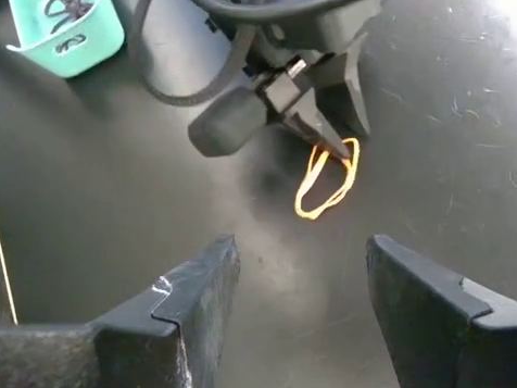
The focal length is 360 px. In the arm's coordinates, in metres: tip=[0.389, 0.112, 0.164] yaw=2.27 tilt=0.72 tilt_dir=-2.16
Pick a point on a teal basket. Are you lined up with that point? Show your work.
Teal basket: pixel (66, 51)
Going straight down, the gripper lands at: (343, 288)
Offset right in the image ~ -0.248 m
Offset up in the image ~ 0.222 m
Image right, in the arm's axes = (cos(yaw), sin(yaw)) = (cos(2.27), sin(2.27)) = (-0.644, 0.765)
Image up, in the arm's axes = (-sin(yaw), cos(yaw)) = (-0.765, -0.644)
Move = offset right * image right + offset up * image up = -0.248 * (-0.644, 0.765) + 0.222 * (-0.765, -0.644) = (-0.010, -0.333) m
Target = tip + move = (0.389, 0.112) + (-0.010, -0.333) = (0.379, -0.221) m
Length of the move = sqrt((-0.010)**2 + (-0.333)**2) = 0.333 m
Lined up (within 0.02 m)? 0.333 >= 0.02, so no
